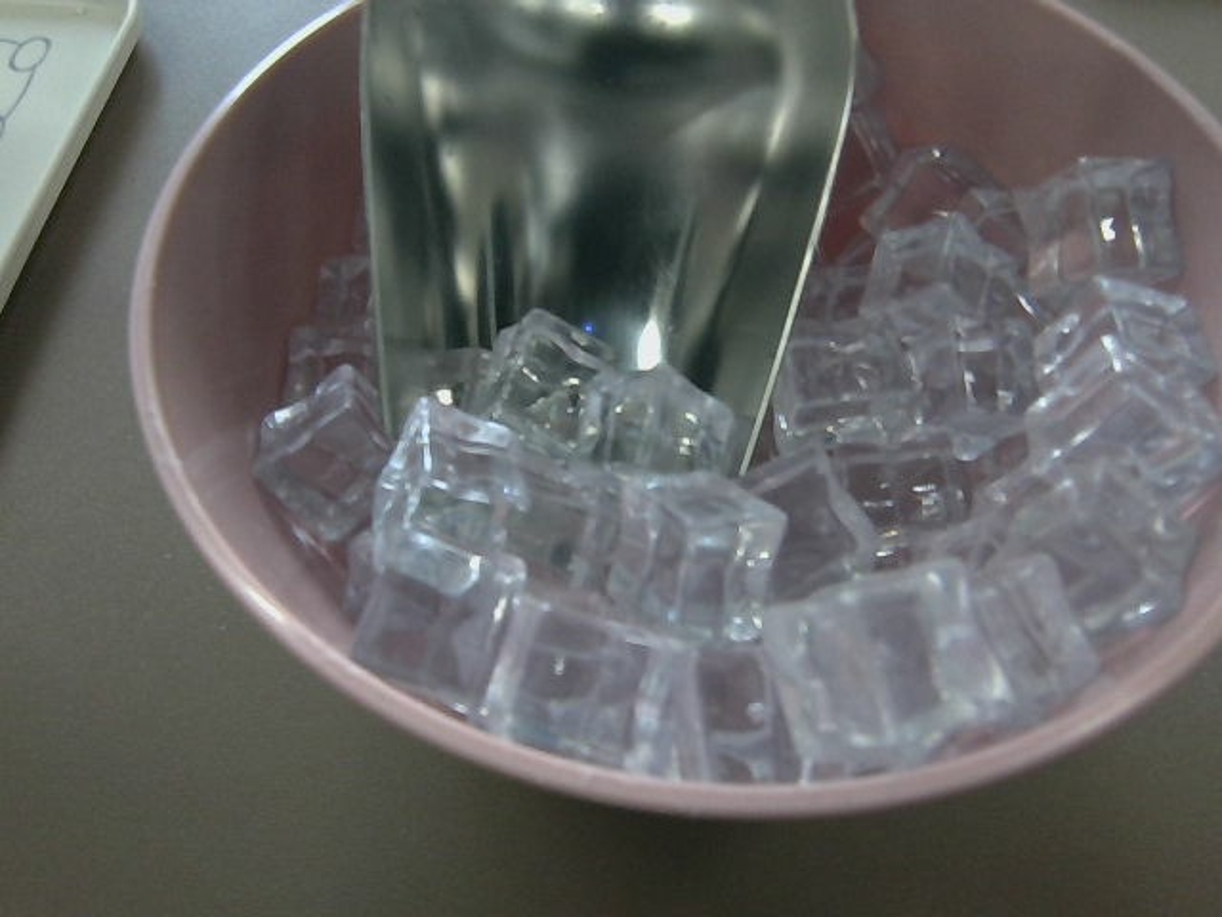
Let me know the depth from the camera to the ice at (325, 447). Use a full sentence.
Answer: The estimated depth of the ice at (325, 447) from the camera is 185 mm.
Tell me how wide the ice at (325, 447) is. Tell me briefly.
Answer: The estimated width of the ice at (325, 447) is 26 mm.
